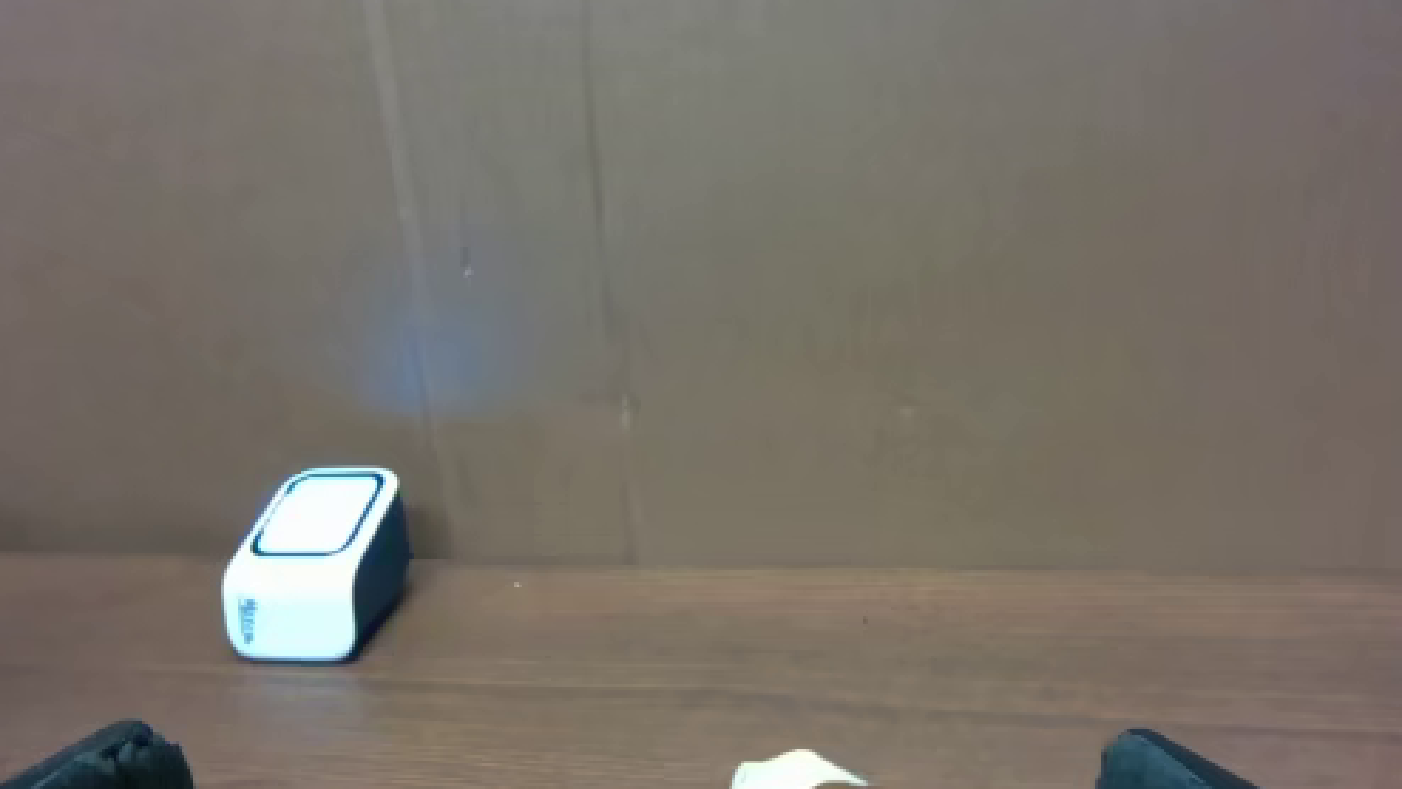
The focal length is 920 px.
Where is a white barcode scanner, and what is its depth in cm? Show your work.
Location: (313, 580)
Endpoints: (228, 564), (407, 564)
Apparent size = 407 - 228 = 179 px
True size ≈ 11.5 cm
Depth = focal length * true size / apparent size = 920 * 11.5 / 179 = 59.1 cm
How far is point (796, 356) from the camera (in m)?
0.607
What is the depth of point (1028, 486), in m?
0.599
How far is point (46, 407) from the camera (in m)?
0.775
